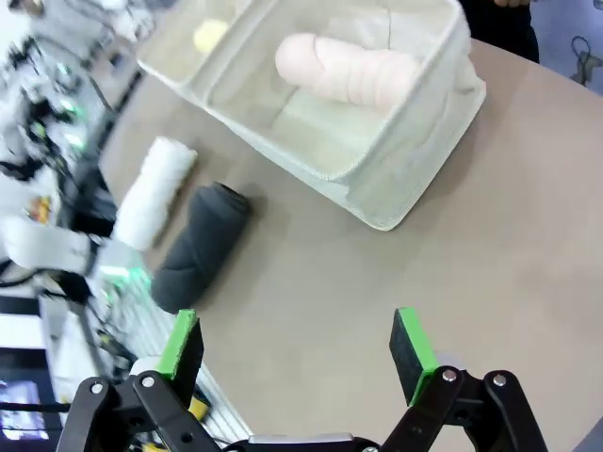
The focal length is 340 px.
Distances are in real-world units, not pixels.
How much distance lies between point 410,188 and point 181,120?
0.53 m

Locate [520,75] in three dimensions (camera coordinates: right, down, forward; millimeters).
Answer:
(254, -184, 311)

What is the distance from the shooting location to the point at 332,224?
1.360 ft

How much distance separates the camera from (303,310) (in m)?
0.41

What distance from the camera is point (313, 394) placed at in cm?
37.7

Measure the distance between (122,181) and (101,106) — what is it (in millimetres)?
1252

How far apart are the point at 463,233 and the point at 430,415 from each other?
0.923 feet

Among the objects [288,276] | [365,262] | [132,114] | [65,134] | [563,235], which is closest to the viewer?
[563,235]

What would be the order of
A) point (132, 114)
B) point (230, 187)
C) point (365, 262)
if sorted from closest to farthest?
point (365, 262) → point (230, 187) → point (132, 114)

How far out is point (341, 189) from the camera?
0.29 meters

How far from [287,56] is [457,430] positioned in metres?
0.49

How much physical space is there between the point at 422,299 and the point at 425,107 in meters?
0.19

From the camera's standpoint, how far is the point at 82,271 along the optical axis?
0.80 m

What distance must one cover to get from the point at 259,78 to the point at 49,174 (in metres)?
2.14

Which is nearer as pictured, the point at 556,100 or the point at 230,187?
the point at 556,100

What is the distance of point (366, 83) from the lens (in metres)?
0.35

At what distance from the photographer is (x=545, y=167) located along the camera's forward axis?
11.17 inches

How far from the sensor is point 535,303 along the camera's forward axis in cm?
26.7

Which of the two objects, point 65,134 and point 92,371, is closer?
point 92,371

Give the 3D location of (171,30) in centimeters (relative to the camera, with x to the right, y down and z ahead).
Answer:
(-27.1, -42.0, 58.5)

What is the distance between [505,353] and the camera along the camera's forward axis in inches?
10.74

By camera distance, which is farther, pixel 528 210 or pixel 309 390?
pixel 309 390

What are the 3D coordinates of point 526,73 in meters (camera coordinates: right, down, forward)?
(0.261, -0.186, 0.307)
